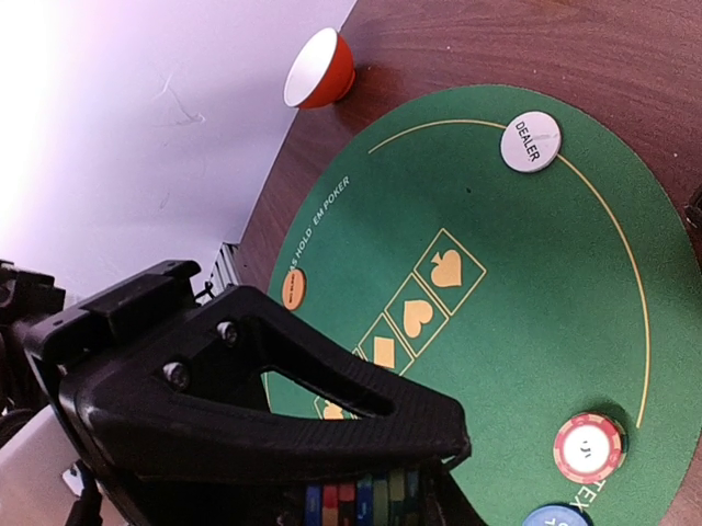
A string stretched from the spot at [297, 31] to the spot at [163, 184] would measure 34.7 cm.
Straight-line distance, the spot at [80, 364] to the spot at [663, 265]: 24.9 cm.
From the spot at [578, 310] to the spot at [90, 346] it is 22.9 cm.
